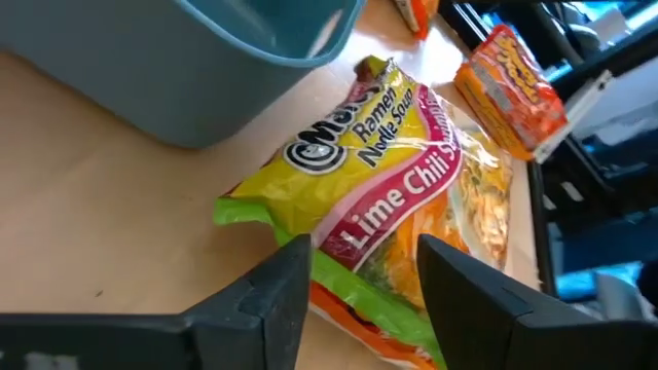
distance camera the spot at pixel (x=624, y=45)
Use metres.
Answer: 0.440m
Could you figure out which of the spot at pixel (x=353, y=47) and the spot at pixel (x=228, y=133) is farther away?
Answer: the spot at pixel (x=353, y=47)
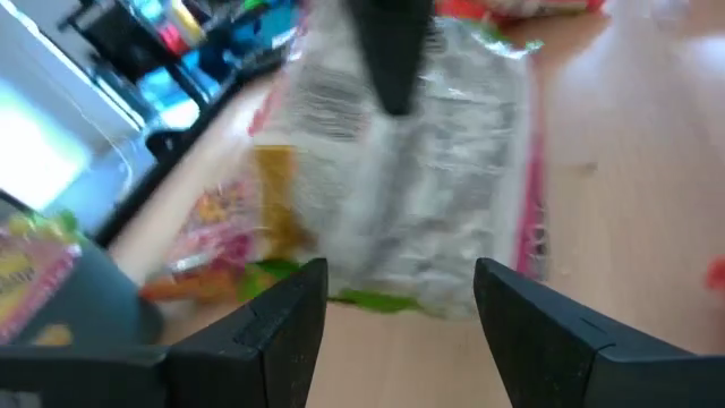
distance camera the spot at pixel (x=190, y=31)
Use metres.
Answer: 2.063m
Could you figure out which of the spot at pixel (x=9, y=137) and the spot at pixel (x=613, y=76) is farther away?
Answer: the spot at pixel (x=9, y=137)
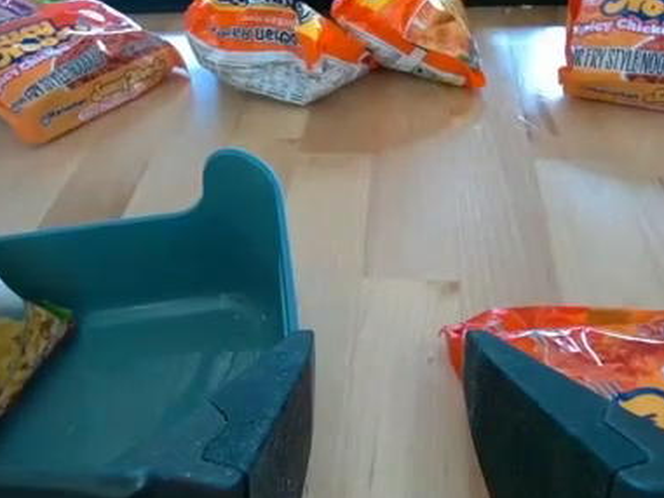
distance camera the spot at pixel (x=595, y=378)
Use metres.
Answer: 0.200m
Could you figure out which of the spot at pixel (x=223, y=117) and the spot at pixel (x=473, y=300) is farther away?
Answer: the spot at pixel (x=223, y=117)
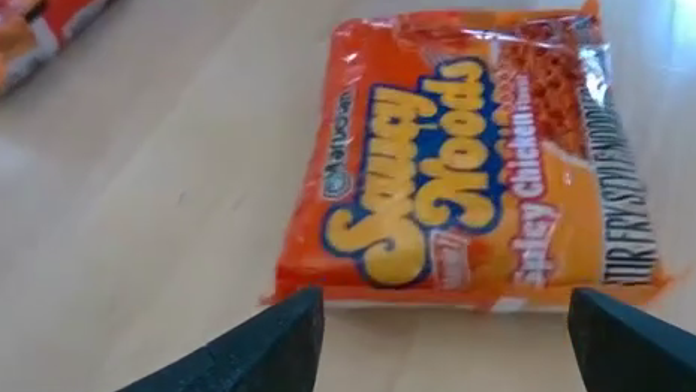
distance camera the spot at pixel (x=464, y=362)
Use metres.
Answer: 0.161m
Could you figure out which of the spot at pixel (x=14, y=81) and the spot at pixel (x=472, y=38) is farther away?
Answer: the spot at pixel (x=14, y=81)
